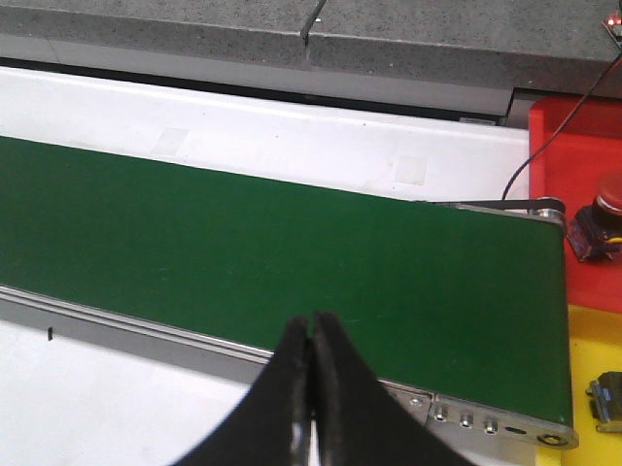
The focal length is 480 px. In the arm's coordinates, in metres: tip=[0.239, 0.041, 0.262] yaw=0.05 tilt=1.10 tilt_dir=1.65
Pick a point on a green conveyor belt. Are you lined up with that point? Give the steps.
Green conveyor belt: at (448, 296)
Where the gripper would land if lowered vertically: below the picture
Offset right in the picture ~ 0.078 m
Offset up in the picture ~ 0.125 m
Picture right, in the arm's axes = (cos(yaw), sin(yaw)) = (cos(0.05), sin(0.05)) = (0.999, 0.050)
Picture up, in the arm's axes = (-sin(yaw), cos(yaw)) = (-0.050, 0.999)
Move = offset right * picture right + offset up * picture up = 0.078 * (0.999, 0.050) + 0.125 * (-0.050, 0.999) = (0.072, 0.129) m
Goal = tip + move = (0.239, 0.041) + (0.072, 0.129) = (0.311, 0.170) m
Distance to move = sqrt(0.072**2 + 0.129**2) = 0.148 m
Lined up (within 0.02 m)? 0.148 >= 0.02, so no
